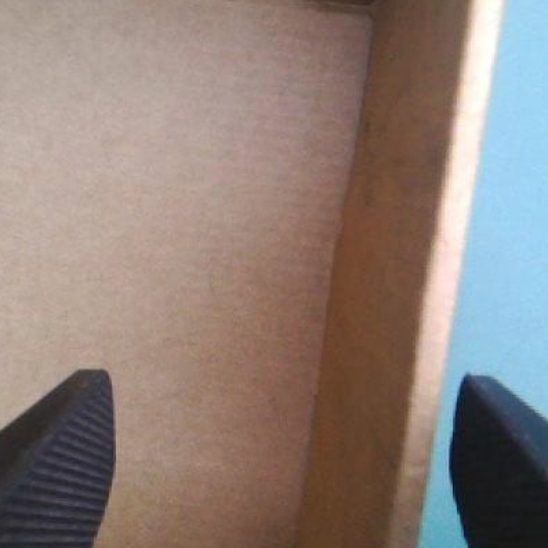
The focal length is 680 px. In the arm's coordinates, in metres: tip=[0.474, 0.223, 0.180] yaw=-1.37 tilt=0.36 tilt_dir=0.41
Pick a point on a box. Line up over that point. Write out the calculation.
Box: pixel (196, 191)
Where the gripper would land: (296, 364)
Gap right in the picture ≈ -0.026 m
Gap up in the picture ≈ 0.044 m
Picture right, in the arm's axes = (cos(yaw), sin(yaw)) = (cos(-1.37), sin(-1.37)) = (0.199, -0.980)
Picture up, in the arm's axes = (-sin(yaw), cos(yaw)) = (0.980, 0.199)
Move = gap right * picture right + gap up * picture up = -0.026 * (0.199, -0.980) + 0.044 * (0.980, 0.199) = (0.038, 0.034) m
New position = tip + move = (0.474, 0.223) + (0.038, 0.034) = (0.512, 0.257) m
Length of the move = sqrt(0.038^2 + 0.034^2) = 0.051 m
Lined up already (within 0.02 m)? 0.051 >= 0.02, so no
